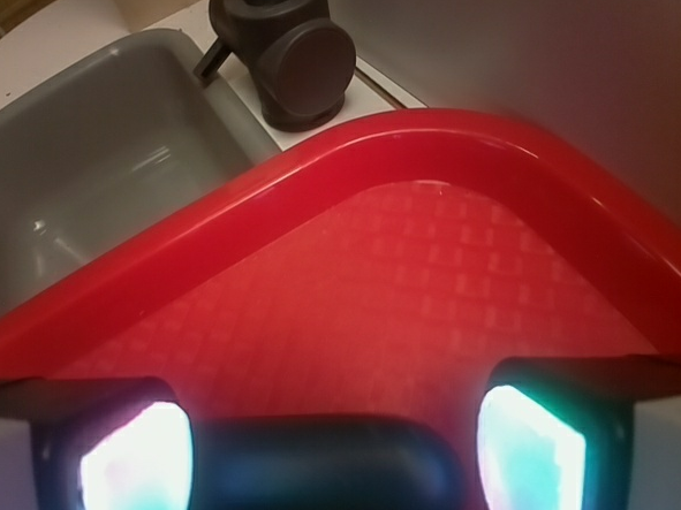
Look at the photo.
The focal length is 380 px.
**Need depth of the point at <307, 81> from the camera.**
Roughly 5.3 inches from the viewpoint.

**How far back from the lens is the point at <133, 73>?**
That's 7.8 inches.

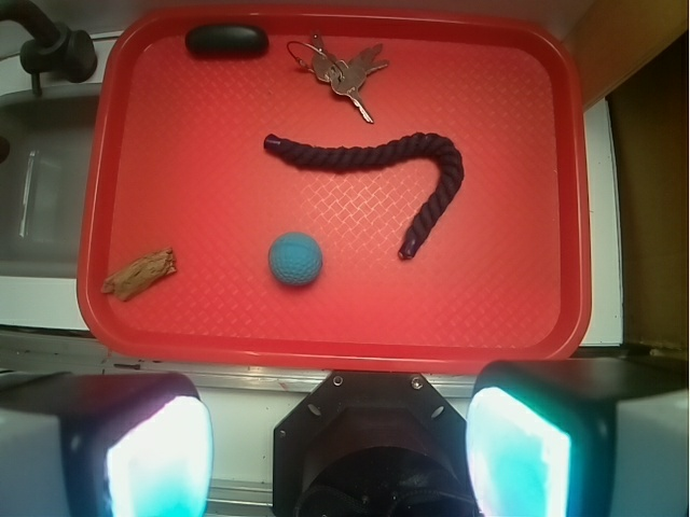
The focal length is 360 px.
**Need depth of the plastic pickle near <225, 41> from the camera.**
Roughly 12.1 inches from the viewpoint.

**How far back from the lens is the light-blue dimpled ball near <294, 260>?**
That's 10.9 inches.

